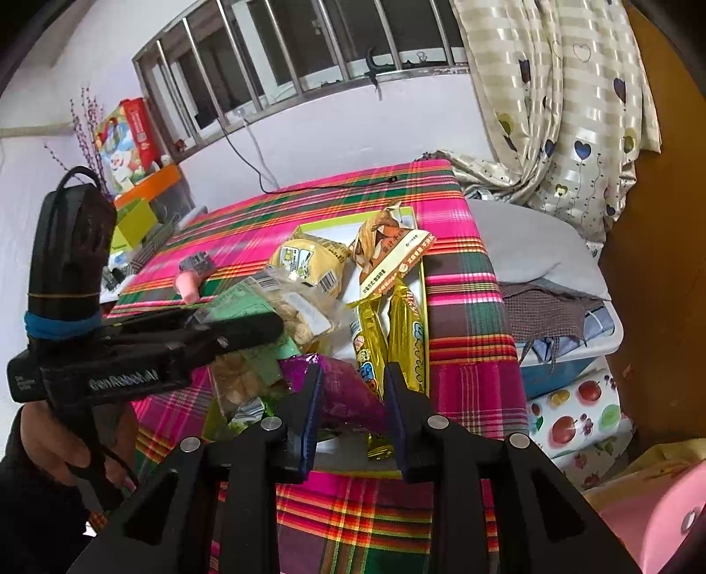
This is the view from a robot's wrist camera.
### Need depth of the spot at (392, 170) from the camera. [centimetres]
52.7 cm

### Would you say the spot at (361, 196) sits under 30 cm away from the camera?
Nope

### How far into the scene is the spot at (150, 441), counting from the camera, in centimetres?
19.8 cm

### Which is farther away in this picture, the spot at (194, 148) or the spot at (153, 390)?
The spot at (194, 148)

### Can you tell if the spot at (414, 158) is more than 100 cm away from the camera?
Nope

